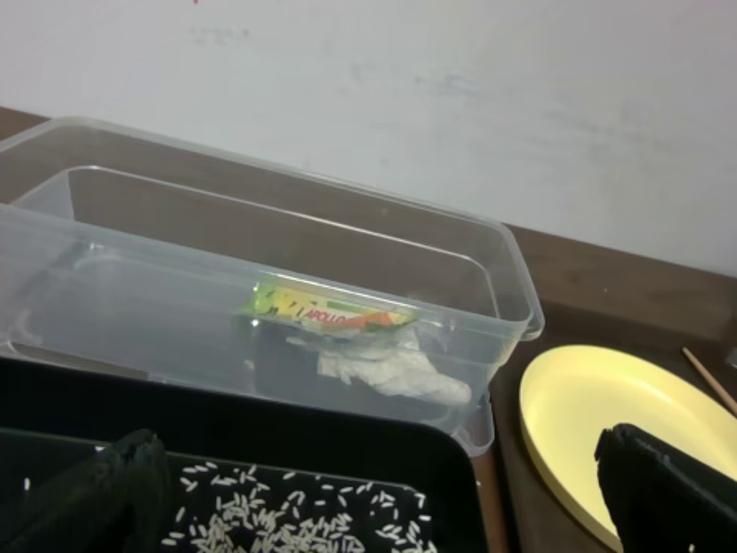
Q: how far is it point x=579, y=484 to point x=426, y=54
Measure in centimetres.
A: around 42.9 cm
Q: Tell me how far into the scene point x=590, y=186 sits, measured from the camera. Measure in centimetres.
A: around 58.9 cm
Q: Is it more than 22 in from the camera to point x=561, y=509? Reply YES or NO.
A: NO
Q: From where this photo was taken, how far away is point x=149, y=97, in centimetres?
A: around 55.6 cm
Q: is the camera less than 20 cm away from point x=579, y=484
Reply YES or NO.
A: NO
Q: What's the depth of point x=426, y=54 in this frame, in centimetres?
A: around 52.2 cm
